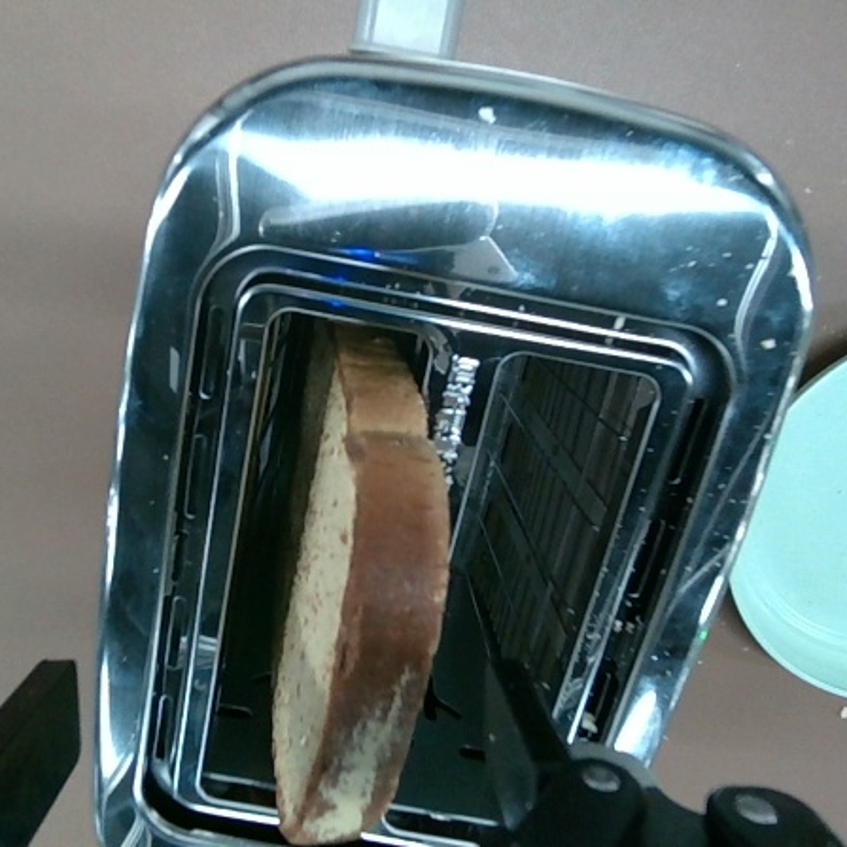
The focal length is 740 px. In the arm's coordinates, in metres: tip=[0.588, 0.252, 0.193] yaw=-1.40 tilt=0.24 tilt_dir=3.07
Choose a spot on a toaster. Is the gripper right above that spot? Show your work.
Toaster: pixel (456, 184)
Spot straight below the gripper: (283, 677)
Offset right in the picture: about 0.036 m
Offset up in the picture: about 0.104 m
Picture right, in the arm's axes = (cos(yaw), sin(yaw)) = (cos(-1.40), sin(-1.40)) = (0.170, -0.985)
Picture up, in the arm's axes = (-sin(yaw), cos(yaw)) = (0.985, 0.170)
Move = offset right * picture right + offset up * picture up = 0.036 * (0.170, -0.985) + 0.104 * (0.985, 0.170) = (0.109, -0.018) m
Target = tip + move = (0.588, 0.252) + (0.109, -0.018) = (0.697, 0.234) m
Length of the move = sqrt(0.109^2 + (-0.018)^2) = 0.110 m
Lined up (within 0.02 m)? 0.110 >= 0.02, so no
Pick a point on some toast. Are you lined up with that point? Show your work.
Toast: pixel (362, 581)
Spot straight below the gripper: (283, 677)
Offset right in the picture: about 0.018 m
Offset up in the picture: about 0.039 m
Picture right, in the arm's axes = (cos(yaw), sin(yaw)) = (cos(-1.40), sin(-1.40)) = (0.170, -0.985)
Picture up, in the arm's axes = (-sin(yaw), cos(yaw)) = (0.985, 0.170)
Move = offset right * picture right + offset up * picture up = 0.018 * (0.170, -0.985) + 0.039 * (0.985, 0.170) = (0.041, -0.011) m
Target = tip + move = (0.588, 0.252) + (0.041, -0.011) = (0.629, 0.241) m
Length of the move = sqrt(0.041^2 + (-0.011)^2) = 0.042 m
Lined up (within 0.02 m)? 0.042 >= 0.02, so no
